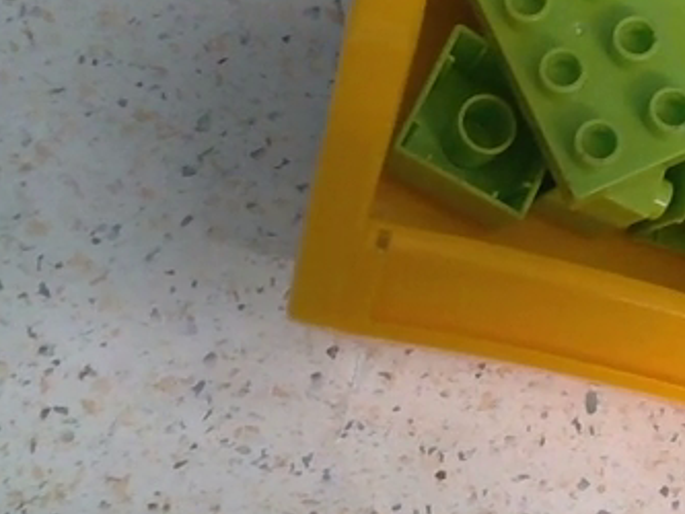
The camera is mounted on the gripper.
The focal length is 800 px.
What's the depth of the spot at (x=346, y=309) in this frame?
Around 15 cm.
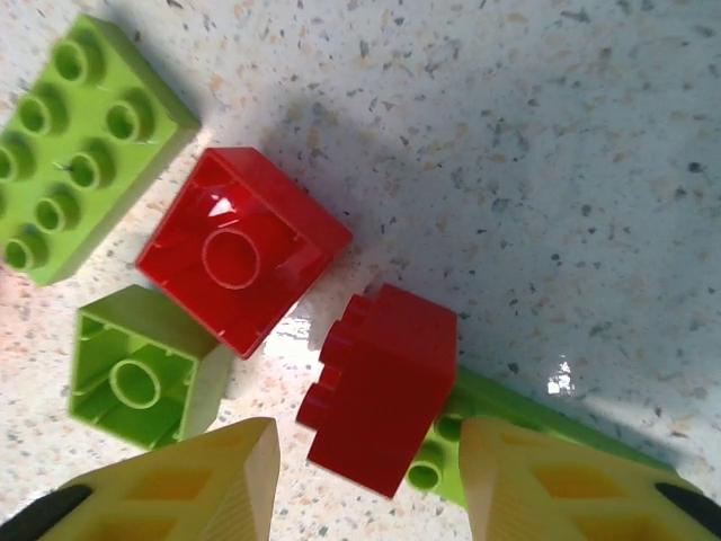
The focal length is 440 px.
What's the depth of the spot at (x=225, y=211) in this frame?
Around 10 cm.
